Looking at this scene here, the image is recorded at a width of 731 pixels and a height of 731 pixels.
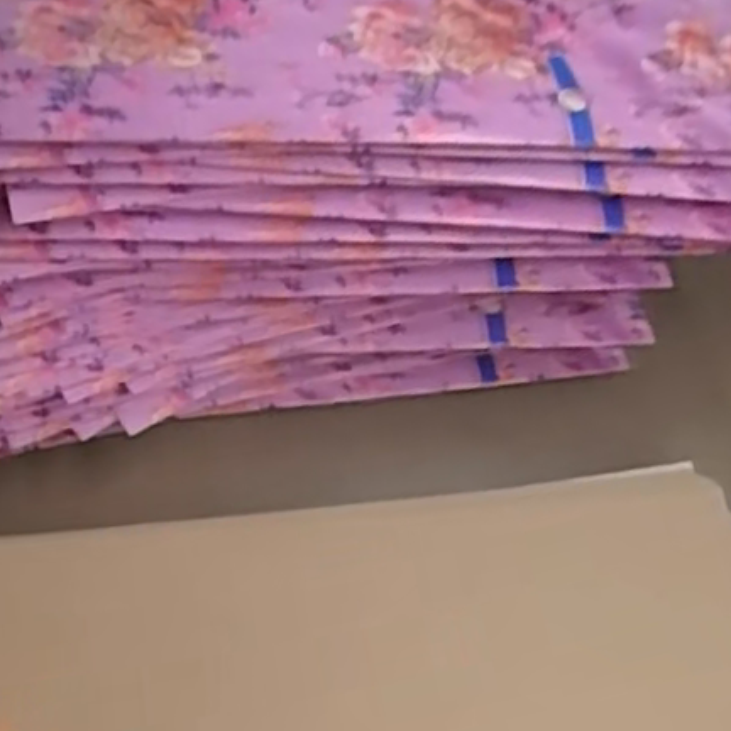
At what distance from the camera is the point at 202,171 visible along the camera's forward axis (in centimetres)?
43.6

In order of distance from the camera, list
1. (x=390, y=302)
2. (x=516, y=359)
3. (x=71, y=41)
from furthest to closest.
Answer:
(x=516, y=359) → (x=390, y=302) → (x=71, y=41)

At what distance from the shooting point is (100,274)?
0.454 meters

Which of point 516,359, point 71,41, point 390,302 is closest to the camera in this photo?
point 71,41

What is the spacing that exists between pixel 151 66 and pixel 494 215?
0.531 feet

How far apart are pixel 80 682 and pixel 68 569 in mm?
51

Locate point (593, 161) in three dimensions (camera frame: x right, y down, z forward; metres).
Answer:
(0.093, -0.086, 0.463)

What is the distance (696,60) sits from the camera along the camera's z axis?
500 millimetres

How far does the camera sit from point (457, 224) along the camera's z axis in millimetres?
467

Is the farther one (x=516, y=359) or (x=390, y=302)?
(x=516, y=359)

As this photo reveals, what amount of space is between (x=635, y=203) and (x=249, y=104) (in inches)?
6.83

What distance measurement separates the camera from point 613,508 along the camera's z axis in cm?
52.2

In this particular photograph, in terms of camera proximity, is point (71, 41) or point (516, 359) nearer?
point (71, 41)

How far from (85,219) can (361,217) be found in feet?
0.392

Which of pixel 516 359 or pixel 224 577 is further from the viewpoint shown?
pixel 516 359

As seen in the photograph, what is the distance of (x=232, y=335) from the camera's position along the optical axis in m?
0.498

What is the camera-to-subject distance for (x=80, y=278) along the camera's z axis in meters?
0.452

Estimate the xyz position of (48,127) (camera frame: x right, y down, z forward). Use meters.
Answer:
(-0.130, -0.098, 0.413)

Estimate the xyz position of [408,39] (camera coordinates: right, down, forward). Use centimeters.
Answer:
(1.7, -14.3, 46.9)

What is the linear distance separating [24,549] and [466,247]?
0.243m

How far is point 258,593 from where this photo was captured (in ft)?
1.548

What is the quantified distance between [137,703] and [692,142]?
33.6cm

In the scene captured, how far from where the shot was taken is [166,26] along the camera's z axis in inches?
17.67
